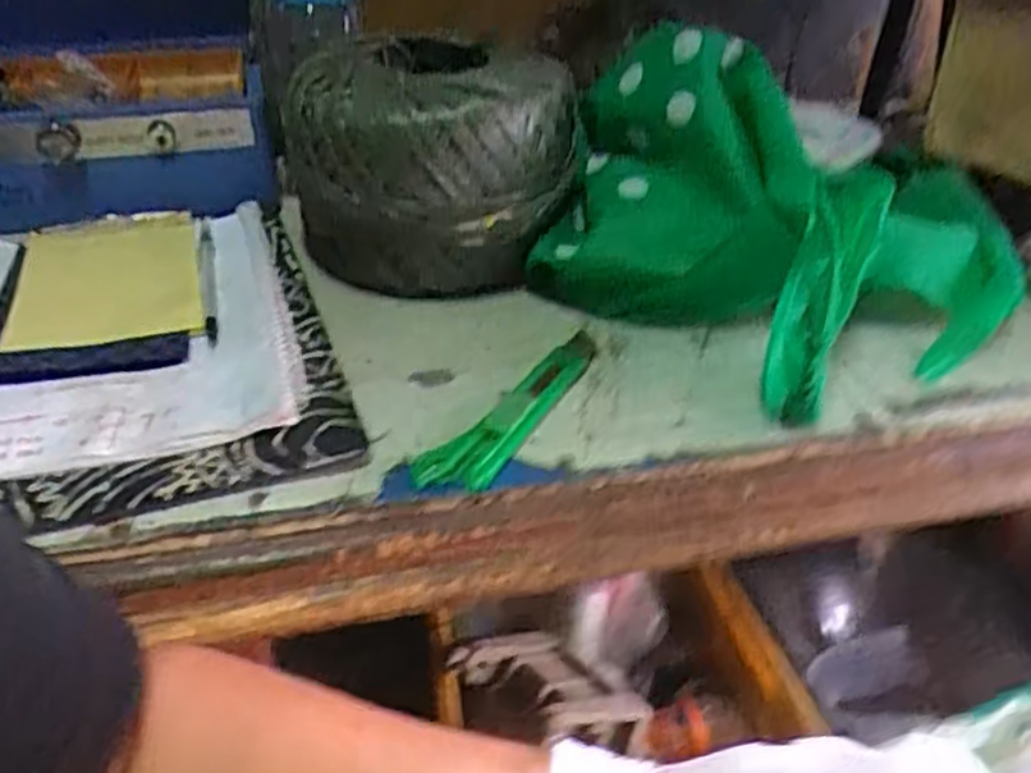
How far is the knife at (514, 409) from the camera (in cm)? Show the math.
Edge pixels: (415, 487), (596, 346)
Actual size parallel to the image plane ≈ 12.1 cm
Size in the image = √((596 - 415)² + (487 - 346)²) = 229 px
Focal length ≈ 860 px
Distance from the camera = focal length × actual size / size in the image = 860 × 12.1 / 229 = 45.4 cm
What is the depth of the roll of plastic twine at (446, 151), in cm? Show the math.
Edge pixels: (284, 162), (577, 162)
Actual size parallel to the image plane ≈ 18.7 cm
Size in the image = 577 - 284 = 293 px
Distance from the camera = focal length × actual size / size in the image = 860 × 18.7 / 293 = 54.9 cm
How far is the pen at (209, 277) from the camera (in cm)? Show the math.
Edge pixels: (206, 223), (211, 347)
Actual size parallel to the image plane ≈ 7.7 cm
Size in the image = √((211 - 206)² + (347 - 223)²) = 124 px
Distance from the camera = focal length × actual size / size in the image = 860 × 7.7 / 124 = 53.4 cm
